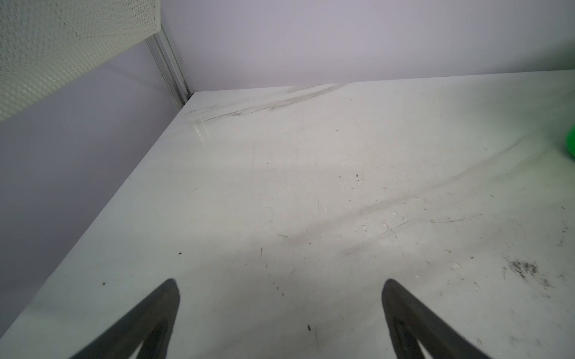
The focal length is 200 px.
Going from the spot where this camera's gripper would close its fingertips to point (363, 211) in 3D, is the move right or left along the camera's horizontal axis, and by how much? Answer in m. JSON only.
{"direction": "right", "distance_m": 0.080}

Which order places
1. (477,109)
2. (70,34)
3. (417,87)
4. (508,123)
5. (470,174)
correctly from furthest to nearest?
1. (417,87)
2. (477,109)
3. (508,123)
4. (470,174)
5. (70,34)

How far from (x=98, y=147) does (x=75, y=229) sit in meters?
0.102

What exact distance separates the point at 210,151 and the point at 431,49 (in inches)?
15.50

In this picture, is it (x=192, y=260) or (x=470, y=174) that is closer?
(x=192, y=260)

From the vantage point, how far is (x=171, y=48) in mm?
382

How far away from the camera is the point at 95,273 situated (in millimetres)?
193

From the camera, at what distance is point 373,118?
29.3 cm

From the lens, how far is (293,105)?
345 millimetres

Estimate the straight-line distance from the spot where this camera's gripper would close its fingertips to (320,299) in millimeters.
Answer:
77

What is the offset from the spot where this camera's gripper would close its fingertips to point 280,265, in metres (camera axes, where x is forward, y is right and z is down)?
(0.081, -0.001, 0.021)

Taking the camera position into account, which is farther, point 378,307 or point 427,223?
point 427,223

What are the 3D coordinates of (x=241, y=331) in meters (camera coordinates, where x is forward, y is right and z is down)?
(0.148, -0.030, 0.106)

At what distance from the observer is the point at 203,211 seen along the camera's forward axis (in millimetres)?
224

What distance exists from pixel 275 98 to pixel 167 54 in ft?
0.716

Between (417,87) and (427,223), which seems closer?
(427,223)

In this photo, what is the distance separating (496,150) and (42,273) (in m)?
0.511

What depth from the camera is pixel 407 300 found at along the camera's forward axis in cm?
7.8

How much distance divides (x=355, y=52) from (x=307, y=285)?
361 mm

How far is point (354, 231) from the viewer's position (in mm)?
187

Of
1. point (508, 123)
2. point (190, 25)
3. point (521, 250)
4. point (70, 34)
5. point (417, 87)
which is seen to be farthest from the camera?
point (190, 25)

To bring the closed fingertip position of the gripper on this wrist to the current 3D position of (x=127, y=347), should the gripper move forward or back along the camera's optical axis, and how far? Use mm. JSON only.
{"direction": "back", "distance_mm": 29}

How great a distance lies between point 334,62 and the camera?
1.214 feet

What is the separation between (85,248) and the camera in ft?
0.698

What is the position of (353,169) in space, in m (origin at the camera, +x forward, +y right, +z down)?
(0.235, 0.083, -0.008)

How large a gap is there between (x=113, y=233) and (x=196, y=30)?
0.338 meters

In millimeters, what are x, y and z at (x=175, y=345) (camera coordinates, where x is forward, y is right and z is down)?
(148, -78, 115)
